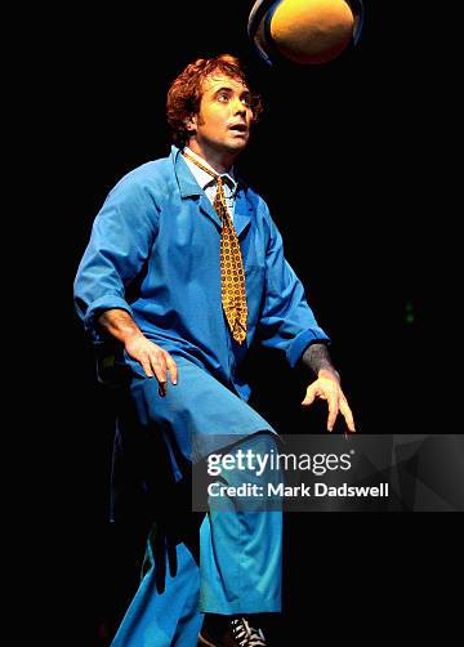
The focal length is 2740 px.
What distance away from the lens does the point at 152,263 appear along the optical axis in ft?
18.2

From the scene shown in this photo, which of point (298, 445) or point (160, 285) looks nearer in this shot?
point (160, 285)

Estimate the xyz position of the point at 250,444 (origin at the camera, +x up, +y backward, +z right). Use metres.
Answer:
(-0.22, -5.12, 0.03)

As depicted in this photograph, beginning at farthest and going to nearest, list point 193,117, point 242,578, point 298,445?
1. point 298,445
2. point 193,117
3. point 242,578

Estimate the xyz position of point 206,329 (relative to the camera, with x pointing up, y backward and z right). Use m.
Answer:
(-0.01, -5.49, -0.05)

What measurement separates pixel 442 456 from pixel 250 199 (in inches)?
103

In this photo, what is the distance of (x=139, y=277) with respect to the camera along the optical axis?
5.56m

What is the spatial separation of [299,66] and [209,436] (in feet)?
4.17

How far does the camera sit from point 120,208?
18.0 feet

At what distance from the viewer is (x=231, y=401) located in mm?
5218

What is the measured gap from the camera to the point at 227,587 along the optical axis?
4.96m

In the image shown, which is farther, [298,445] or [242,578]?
[298,445]

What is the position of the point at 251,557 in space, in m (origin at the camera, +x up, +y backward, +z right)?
(-0.43, -5.00, 0.04)

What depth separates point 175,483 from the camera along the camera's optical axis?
5.41m

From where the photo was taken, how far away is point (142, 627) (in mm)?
5332

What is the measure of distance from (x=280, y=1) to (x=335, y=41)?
0.15 metres

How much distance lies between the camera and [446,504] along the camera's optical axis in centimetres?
830

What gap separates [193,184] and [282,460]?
69 cm

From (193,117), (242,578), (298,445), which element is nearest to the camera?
(242,578)

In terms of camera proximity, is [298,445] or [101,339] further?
[298,445]

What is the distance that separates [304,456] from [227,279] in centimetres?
149

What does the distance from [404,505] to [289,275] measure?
8.04 ft

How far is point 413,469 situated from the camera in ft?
27.5
